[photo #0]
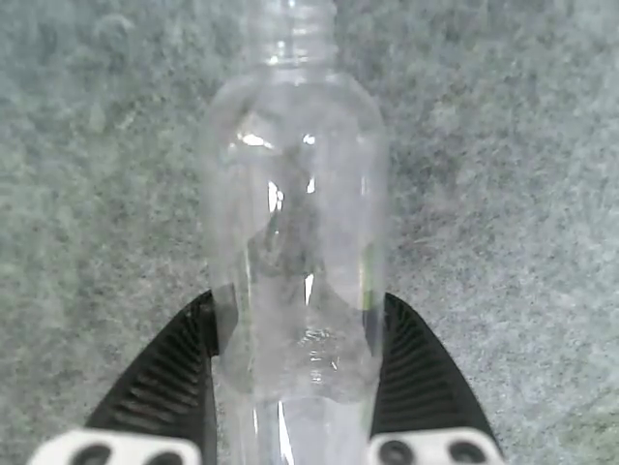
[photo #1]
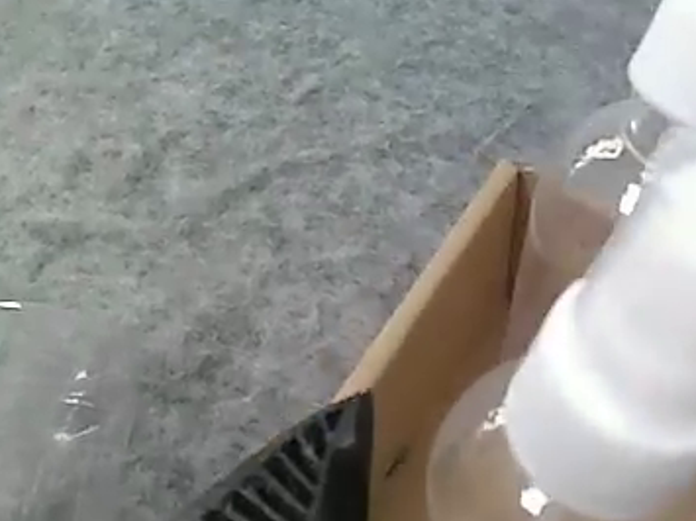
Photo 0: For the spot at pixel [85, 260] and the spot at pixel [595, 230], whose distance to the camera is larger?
spot at pixel [595, 230]

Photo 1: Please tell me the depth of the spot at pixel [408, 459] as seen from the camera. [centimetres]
22

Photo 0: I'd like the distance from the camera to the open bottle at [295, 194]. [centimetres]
12

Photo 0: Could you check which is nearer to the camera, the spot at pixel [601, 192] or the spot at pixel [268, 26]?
spot at pixel [268, 26]

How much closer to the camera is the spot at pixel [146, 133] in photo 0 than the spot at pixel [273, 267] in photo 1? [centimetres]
12

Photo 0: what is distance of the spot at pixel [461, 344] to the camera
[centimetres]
15

